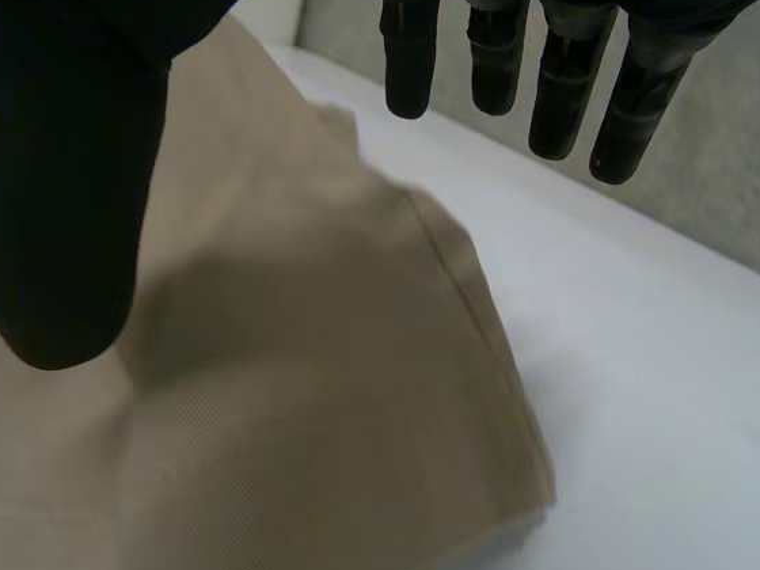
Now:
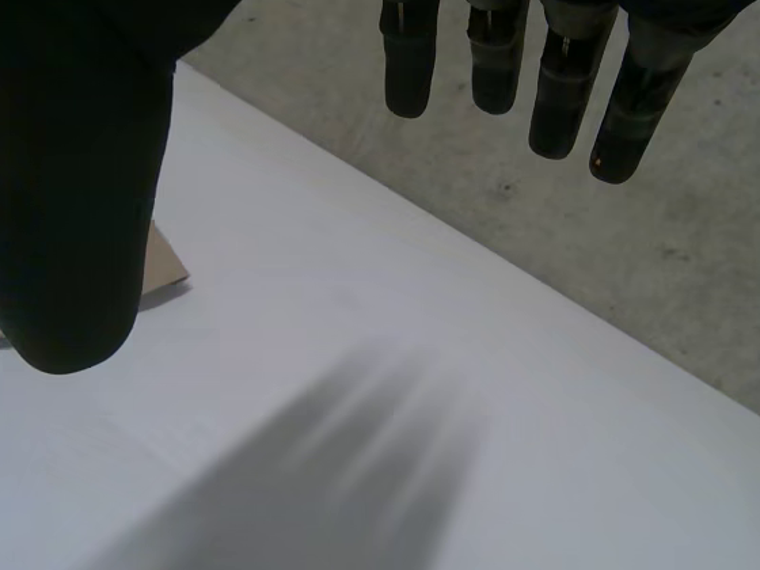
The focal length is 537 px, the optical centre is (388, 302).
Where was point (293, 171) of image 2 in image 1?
[576, 222]
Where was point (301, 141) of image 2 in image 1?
[564, 182]
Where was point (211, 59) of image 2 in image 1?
[453, 97]
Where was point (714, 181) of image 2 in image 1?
out of view
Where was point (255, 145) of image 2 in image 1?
[523, 192]
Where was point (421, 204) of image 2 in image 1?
[727, 253]
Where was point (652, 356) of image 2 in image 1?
out of view
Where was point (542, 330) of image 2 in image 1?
out of view
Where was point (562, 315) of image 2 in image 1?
out of view
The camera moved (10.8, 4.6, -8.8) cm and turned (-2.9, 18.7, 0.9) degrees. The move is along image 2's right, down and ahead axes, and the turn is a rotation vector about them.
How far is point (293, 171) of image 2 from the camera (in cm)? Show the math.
Same point in image 1: (576, 222)
Lens distortion: small
Without the rotation = (576, 222) rotated by (2.9, -18.7, -0.9) degrees = (393, 198)
Shift in x = 393 − 293 = 100 px
Pixels from centre = 393 − 388 = 5 px
Depth = (focal length × move right − pixels from centre × move ahead) ÷ shift = (537 × 10.8 − 5 × (-8.8)) ÷ 100 = (5799.6 − (-44)) ÷ 100 = 5843.6 ÷ 100 = 58.4 cm
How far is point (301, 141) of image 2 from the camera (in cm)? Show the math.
Same point in image 1: (564, 182)
Lens distortion: small
Without the rotation = (564, 182) rotated by (2.9, -18.7, -0.9) degrees = (382, 158)
Shift in x = 382 − 301 = 81 px
Pixels from centre = 382 − 388 = -6 px
Depth = (focal length × move right − pixels from centre × move ahead) ÷ shift = (537 × 10.8 − (-6) × (-8.8)) ÷ 81 = (5799.6 − 52.8) ÷ 81 = 5746.8 ÷ 81 = 70.9 cm
